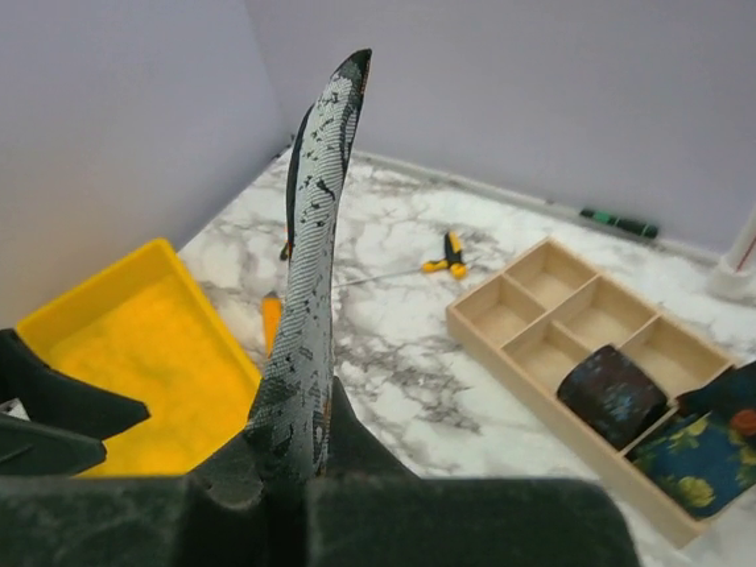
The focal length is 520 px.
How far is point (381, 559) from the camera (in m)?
0.03
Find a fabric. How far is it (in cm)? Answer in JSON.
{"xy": [607, 392], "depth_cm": 45.3}
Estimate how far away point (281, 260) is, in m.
0.77
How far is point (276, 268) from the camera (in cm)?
76.1
